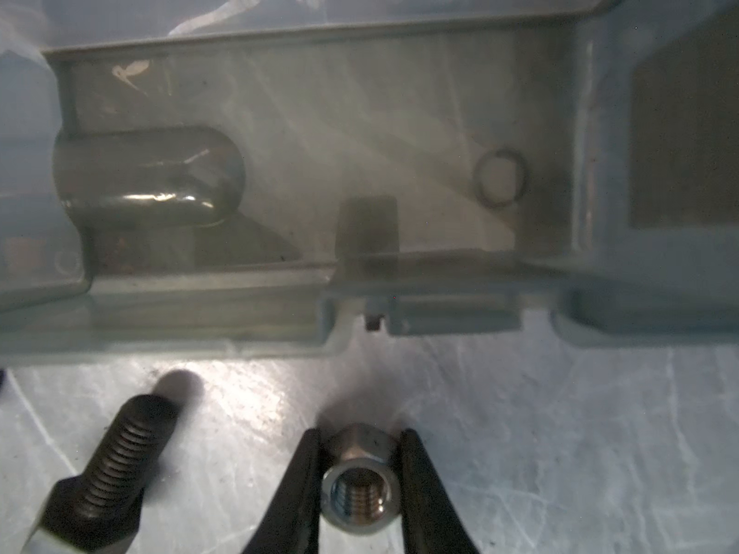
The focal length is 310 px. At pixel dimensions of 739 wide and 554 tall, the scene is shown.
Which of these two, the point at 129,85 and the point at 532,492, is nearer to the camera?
the point at 129,85

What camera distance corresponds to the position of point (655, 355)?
0.313ft

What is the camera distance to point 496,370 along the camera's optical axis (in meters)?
0.096

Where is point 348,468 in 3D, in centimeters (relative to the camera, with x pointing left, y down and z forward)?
(0.6, 4.8, 8.4)

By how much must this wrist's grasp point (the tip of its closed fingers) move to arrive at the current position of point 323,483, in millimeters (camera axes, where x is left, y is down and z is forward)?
(9, 4, -11)

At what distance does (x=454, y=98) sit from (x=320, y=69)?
3.7 cm

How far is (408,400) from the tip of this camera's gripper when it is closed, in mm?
20

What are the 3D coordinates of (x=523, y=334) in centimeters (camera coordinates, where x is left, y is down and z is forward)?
(-4.6, 1.6, 9.5)

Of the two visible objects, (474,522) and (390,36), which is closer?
(390,36)

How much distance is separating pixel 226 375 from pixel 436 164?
0.086 m

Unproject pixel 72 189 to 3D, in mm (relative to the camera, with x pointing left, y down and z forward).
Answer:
(81, -23, 83)

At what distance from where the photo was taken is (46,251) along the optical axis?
88 mm

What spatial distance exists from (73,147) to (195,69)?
3.9 centimetres

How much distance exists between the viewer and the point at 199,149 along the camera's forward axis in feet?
0.277

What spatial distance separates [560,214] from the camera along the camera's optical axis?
8.8cm

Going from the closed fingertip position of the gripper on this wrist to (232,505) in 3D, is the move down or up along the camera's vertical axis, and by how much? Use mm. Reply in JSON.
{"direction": "down", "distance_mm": 22}

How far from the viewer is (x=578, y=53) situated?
81mm

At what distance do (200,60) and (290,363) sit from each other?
8.3 cm

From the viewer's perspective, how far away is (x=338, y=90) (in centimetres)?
8.3

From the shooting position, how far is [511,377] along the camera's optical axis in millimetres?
96

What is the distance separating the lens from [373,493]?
3.46 inches

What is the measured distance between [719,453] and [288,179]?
0.152 meters

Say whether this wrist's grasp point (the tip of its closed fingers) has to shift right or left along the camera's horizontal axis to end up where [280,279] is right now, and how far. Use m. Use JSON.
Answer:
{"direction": "left", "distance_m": 0.023}

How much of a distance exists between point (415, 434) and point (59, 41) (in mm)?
136

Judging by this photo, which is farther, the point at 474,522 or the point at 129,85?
the point at 474,522
